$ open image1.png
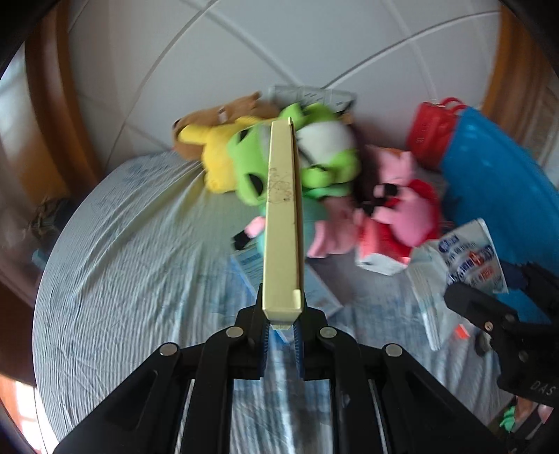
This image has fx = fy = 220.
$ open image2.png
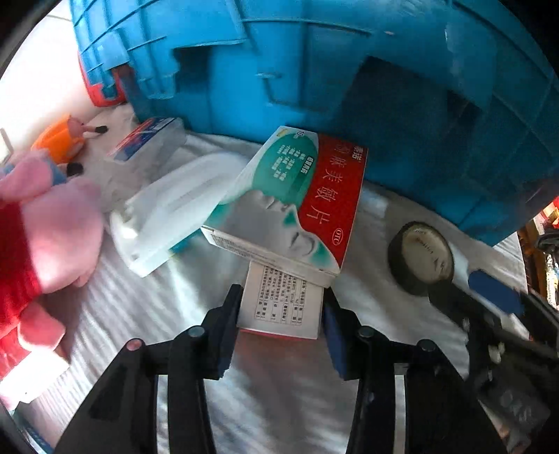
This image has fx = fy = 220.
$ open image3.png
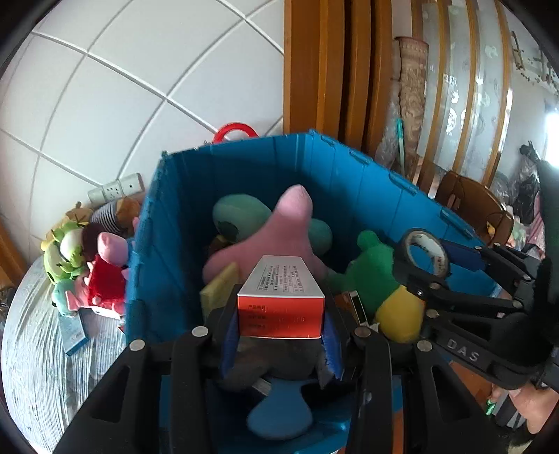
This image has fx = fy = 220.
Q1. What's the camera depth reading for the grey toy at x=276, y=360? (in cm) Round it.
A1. 23

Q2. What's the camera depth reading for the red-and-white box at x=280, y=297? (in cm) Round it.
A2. 10

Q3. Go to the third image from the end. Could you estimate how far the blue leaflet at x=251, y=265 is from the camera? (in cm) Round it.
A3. 34

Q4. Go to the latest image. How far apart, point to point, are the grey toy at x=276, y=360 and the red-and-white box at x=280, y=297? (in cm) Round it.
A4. 19

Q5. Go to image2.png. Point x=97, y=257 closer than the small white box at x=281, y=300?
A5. no

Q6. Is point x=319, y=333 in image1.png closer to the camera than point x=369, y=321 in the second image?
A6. yes

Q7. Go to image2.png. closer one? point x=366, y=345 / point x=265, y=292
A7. point x=366, y=345

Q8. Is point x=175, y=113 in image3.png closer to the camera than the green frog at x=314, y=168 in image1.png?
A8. no

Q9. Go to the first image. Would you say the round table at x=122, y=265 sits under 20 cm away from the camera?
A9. no

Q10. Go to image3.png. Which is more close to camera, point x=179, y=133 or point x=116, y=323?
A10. point x=116, y=323

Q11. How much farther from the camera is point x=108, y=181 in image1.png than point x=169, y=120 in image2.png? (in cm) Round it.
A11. 31

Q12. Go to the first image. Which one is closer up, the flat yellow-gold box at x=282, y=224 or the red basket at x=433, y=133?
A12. flat yellow-gold box

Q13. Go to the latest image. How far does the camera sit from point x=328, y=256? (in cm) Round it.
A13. 54

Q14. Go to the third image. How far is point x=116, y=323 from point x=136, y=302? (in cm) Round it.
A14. 45

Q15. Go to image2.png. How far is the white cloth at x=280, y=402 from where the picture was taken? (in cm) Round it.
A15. 9

